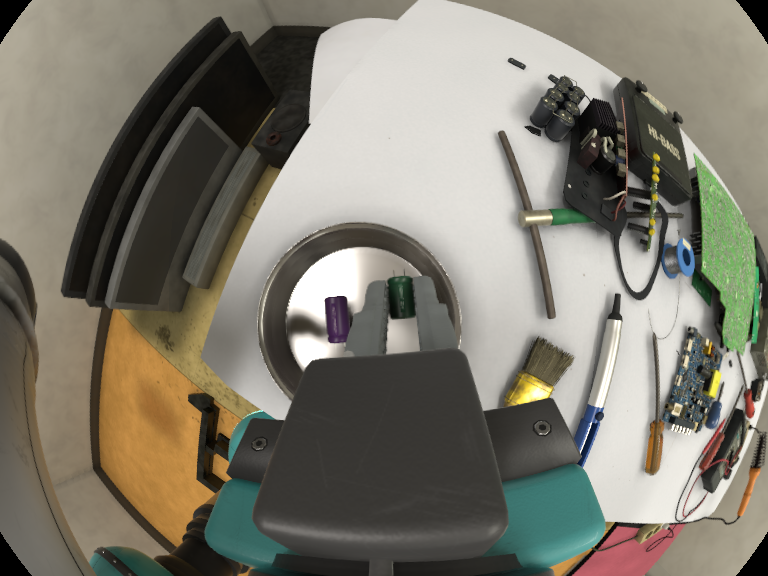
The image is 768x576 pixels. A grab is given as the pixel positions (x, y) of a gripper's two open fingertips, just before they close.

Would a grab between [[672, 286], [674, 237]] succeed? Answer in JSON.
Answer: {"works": true}

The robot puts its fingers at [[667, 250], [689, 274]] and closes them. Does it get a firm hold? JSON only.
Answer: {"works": false, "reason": "finger_hits_object"}

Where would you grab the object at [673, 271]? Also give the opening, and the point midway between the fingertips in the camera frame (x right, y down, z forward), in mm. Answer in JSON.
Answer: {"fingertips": [[667, 233], [677, 286]], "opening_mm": 66, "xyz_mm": [355, -34, 200]}

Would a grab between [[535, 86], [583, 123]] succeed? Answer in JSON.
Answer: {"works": false, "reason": "blocked"}

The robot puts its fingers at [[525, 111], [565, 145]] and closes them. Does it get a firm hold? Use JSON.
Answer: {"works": true}

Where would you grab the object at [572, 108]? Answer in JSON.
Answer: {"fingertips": [[523, 104], [573, 146]]}

